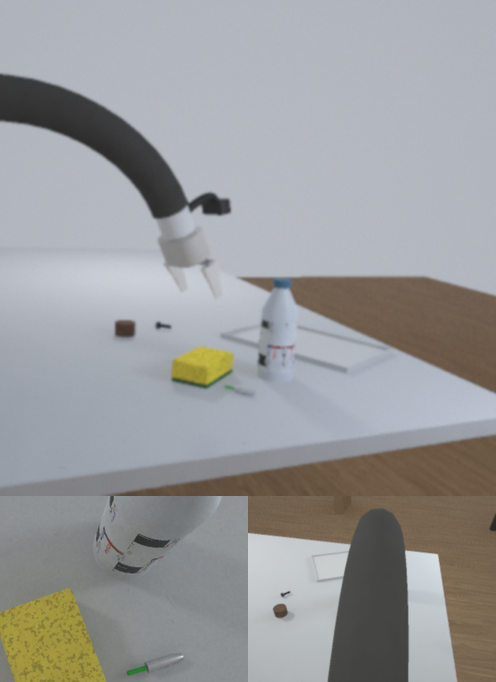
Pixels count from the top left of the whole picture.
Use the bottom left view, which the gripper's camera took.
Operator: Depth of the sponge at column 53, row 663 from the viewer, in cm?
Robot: roughly 21.4 cm
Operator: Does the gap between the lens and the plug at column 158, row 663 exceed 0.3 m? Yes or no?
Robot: no
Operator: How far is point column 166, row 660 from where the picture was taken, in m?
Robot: roughly 0.261 m
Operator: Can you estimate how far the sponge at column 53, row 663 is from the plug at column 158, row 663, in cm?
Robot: roughly 9.3 cm
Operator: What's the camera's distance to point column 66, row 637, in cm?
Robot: roughly 22.1 cm
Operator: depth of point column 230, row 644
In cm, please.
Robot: roughly 28.9 cm
